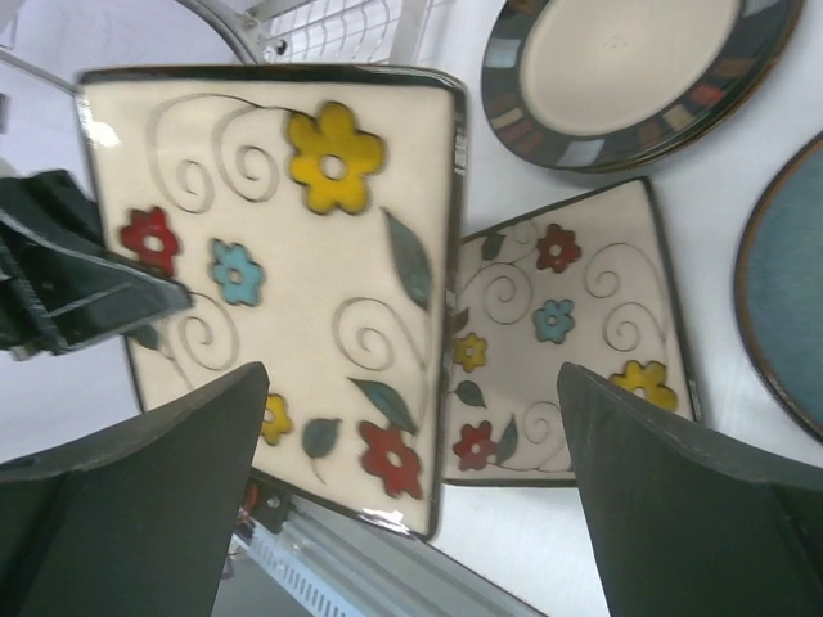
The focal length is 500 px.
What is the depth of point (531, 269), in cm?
41.5
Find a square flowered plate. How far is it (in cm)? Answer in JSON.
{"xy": [278, 189], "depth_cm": 21.8}
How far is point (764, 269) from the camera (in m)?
0.288
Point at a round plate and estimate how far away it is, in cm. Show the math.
Position in the image: (598, 84)
Edges: (482, 86), (756, 86)
Apparent span = 756 - 482 = 274 px
True span ≈ 20.5 cm
Distance = focal length · true span / apparent span = 500 · 20.5 / 274 = 37.4 cm
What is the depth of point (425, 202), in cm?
18.7
